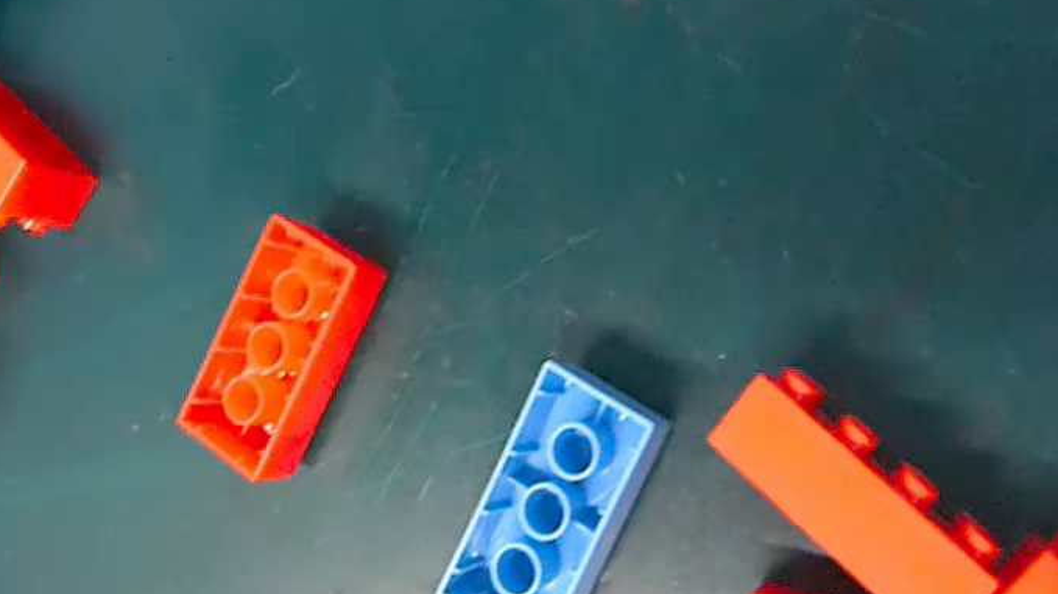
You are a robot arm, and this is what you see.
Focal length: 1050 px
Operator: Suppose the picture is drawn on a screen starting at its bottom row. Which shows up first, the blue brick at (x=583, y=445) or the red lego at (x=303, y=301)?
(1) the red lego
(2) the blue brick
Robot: 2
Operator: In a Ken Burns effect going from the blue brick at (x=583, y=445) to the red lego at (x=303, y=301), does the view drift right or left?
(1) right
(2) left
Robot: 2
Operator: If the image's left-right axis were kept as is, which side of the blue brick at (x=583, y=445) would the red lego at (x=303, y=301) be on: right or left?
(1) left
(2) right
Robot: 1
